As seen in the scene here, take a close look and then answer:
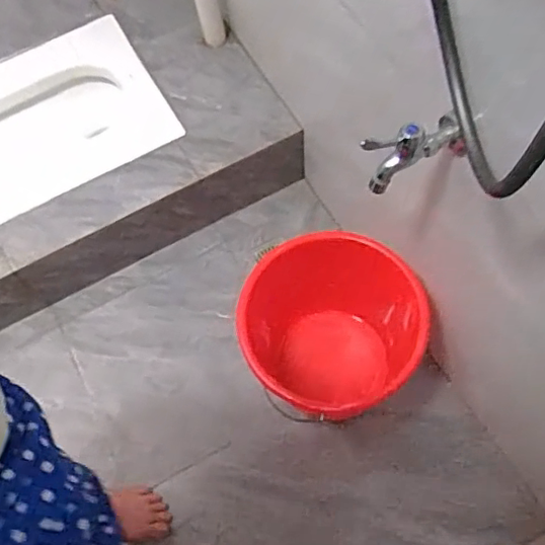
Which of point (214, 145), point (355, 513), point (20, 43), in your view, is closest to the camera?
point (355, 513)

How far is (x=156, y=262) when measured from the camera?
1357 mm

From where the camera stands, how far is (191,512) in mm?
1107

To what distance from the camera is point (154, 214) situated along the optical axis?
1255mm

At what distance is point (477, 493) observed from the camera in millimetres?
1085

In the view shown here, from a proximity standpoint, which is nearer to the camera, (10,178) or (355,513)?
(355,513)

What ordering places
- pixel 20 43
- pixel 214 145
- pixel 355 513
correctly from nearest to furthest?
pixel 355 513 → pixel 214 145 → pixel 20 43

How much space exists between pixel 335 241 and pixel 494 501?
1.862 feet

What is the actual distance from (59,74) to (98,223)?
0.436m

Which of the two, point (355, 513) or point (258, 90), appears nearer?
point (355, 513)

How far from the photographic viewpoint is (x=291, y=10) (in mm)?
1111

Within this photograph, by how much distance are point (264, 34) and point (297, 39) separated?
0.092 metres

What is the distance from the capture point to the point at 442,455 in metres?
1.121

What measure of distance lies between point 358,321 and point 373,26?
1.747ft

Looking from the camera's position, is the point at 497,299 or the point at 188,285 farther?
the point at 188,285

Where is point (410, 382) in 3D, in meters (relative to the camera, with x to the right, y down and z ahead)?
(0.275, 0.219, 1.160)

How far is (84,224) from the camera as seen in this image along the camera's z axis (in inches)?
45.49

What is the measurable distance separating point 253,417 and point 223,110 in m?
0.653

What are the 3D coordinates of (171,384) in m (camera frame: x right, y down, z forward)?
(-0.210, 0.233, 1.216)

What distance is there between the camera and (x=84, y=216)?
45.57 inches

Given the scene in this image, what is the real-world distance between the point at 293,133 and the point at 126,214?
38.2 centimetres

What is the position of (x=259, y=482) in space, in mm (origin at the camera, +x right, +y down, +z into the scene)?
(-24, 402, 1116)

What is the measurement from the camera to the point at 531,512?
3.465 ft
